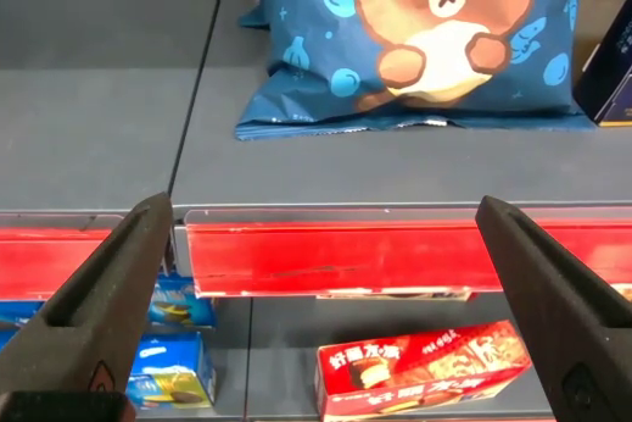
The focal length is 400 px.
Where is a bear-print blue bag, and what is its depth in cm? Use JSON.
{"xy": [410, 61], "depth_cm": 19.4}
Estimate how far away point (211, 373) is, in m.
0.51
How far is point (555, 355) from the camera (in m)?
0.09
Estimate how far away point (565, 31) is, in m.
0.20
